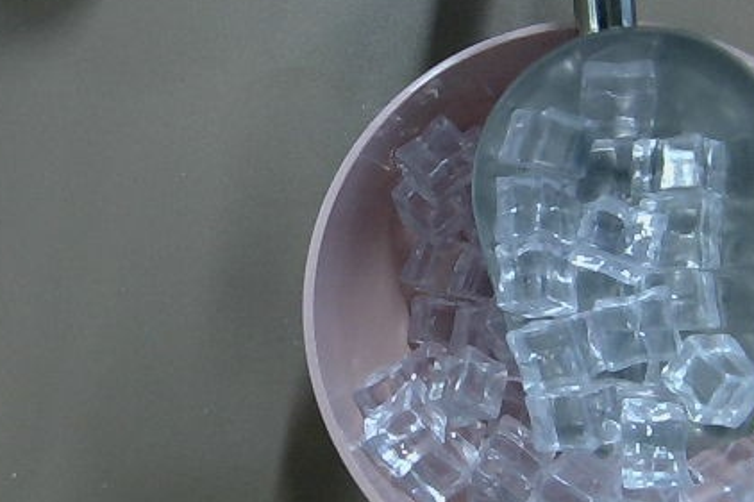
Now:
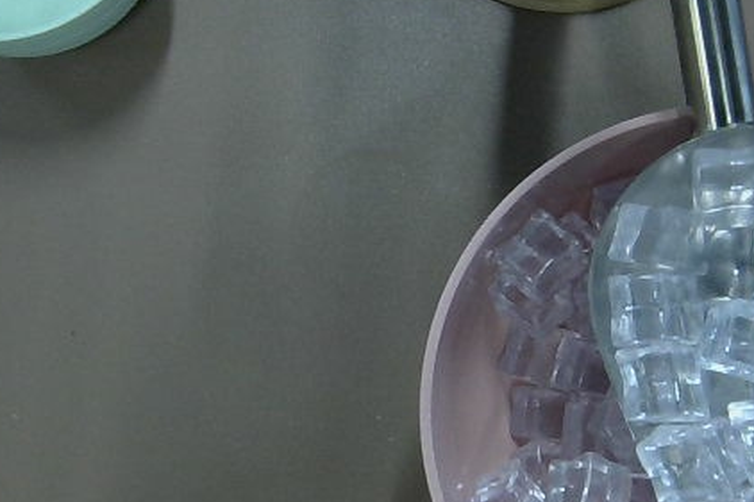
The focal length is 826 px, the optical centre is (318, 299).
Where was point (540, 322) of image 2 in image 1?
[436, 227]
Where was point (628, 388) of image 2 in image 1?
[504, 281]
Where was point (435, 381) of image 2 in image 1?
[323, 258]
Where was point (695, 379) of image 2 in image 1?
[568, 278]
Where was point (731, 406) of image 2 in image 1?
[598, 302]
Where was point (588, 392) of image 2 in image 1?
[476, 296]
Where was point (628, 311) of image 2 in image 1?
[511, 212]
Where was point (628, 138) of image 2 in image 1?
[523, 47]
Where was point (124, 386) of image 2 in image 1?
[43, 276]
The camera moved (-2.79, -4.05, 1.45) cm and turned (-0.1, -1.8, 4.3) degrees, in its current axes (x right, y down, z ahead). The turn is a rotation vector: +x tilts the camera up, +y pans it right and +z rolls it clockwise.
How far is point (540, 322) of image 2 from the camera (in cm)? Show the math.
Match in image 1: (436, 227)
Lens distortion: small
With the camera's turn undone = (436, 227) rotated by (0.1, 1.8, -4.3) degrees = (457, 216)
Shift in y = 216 - 322 = -106 px
Pixels from centre = 216 - 299 = -83 px
Depth = (focal length · move down - pixels from centre · move ahead) / shift = (826 · (-4.05) - (-83) · 1.45) / (-106) = (-3345.3 - (-120.35)) / (-106) = -3224.95 / (-106) = 30.4 cm
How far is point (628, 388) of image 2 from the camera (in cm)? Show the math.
Match in image 1: (504, 281)
Lens distortion: small
With the camera's turn undone = (504, 281) rotated by (0.1, 1.8, -4.3) degrees = (530, 264)
Shift in y = 264 - 388 = -124 px
Pixels from centre = 264 - 299 = -35 px
Depth = (focal length · move down - pixels from centre · move ahead) / shift = (826 · (-4.05) - (-35) · 1.45) / (-124) = (-3345.3 - (-50.75)) / (-124) = -3294.55 / (-124) = 26.6 cm
